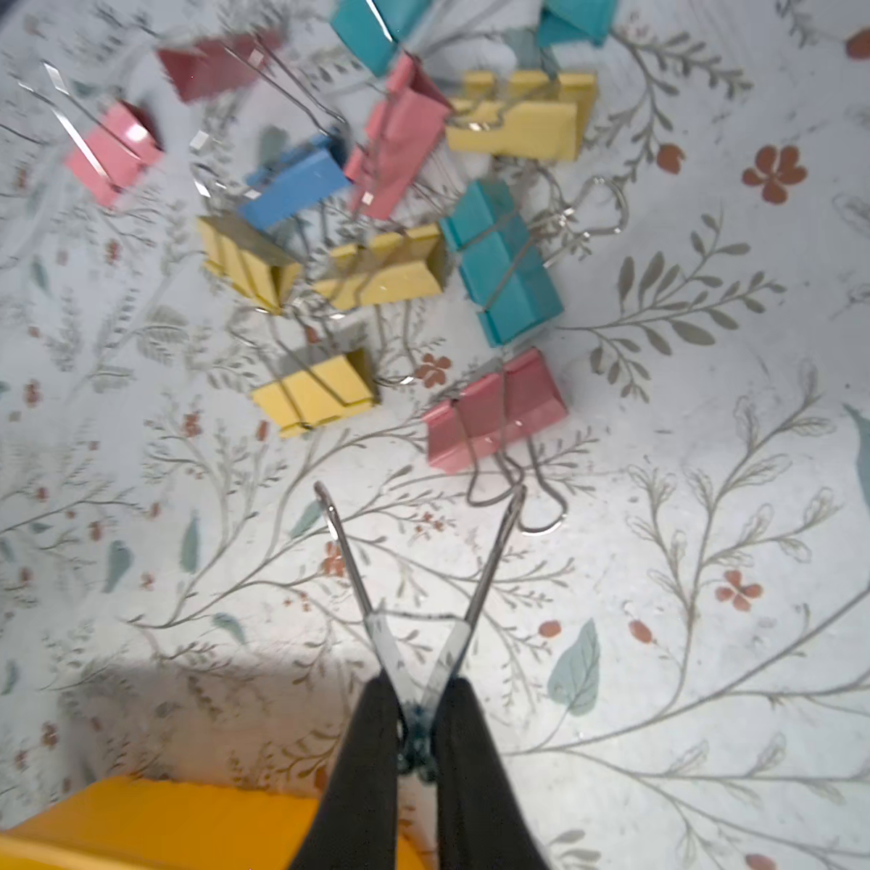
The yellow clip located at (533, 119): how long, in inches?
2
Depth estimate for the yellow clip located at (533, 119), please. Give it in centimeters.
17
